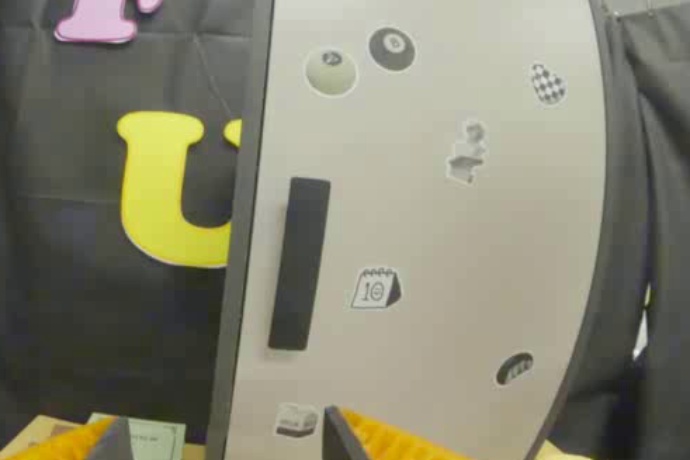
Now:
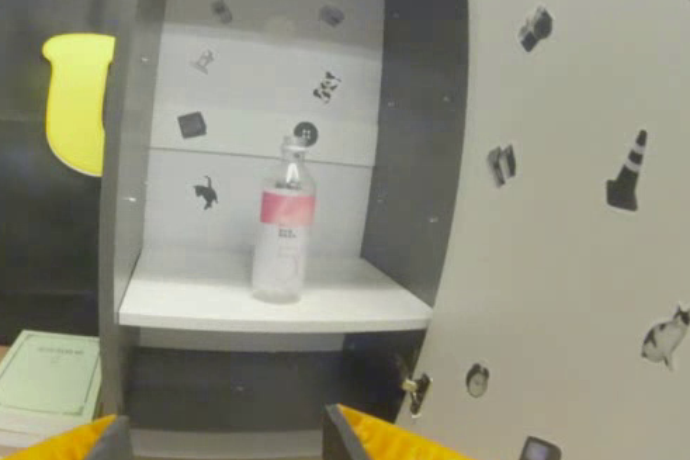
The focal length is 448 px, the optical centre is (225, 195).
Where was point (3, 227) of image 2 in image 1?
[76, 308]
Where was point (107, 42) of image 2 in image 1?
[189, 123]
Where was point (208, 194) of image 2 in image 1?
hidden
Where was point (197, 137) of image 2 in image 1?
hidden
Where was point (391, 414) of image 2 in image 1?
out of view
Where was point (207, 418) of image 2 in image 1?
out of view
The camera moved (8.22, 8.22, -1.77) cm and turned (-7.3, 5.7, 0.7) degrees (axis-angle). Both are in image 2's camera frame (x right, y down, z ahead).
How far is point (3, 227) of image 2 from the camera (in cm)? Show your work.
In image 1: (76, 308)
Lens distortion: too large to triangulate
Estimated depth ~ 86.9 cm
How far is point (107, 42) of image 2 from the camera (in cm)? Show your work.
In image 1: (189, 123)
Lens distortion: too large to triangulate
Estimated depth ~ 86.3 cm
